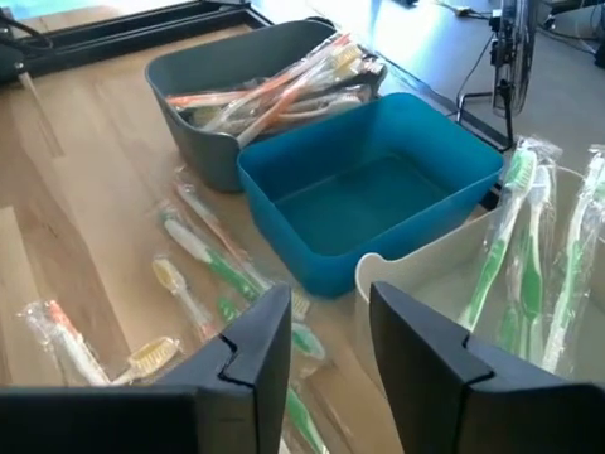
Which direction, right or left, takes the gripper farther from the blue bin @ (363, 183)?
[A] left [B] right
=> [A]
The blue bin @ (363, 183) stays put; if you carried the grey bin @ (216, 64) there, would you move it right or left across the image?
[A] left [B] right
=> [B]
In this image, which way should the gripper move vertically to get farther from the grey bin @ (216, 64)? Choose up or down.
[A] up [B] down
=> [B]
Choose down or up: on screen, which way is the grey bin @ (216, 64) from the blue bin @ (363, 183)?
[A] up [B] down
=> [A]
